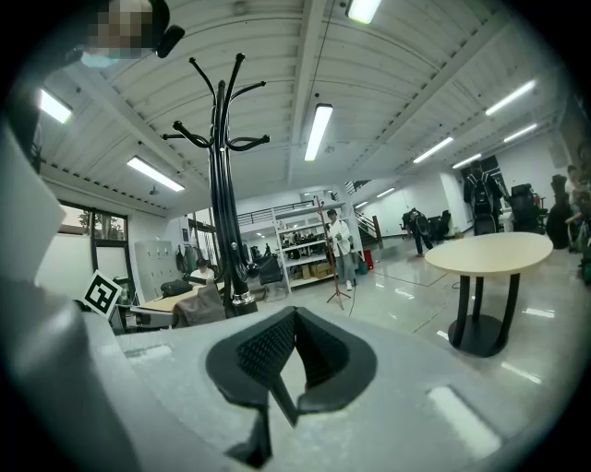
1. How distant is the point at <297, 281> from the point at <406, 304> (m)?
That's roughly 2.29 m.
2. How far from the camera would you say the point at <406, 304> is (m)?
Somewhere near 1.41 m.
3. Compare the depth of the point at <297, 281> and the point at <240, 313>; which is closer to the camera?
The point at <240, 313> sits closer.
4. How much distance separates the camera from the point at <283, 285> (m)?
It's about 3.69 m away.
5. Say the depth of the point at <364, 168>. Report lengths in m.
I'd say 3.68 m.
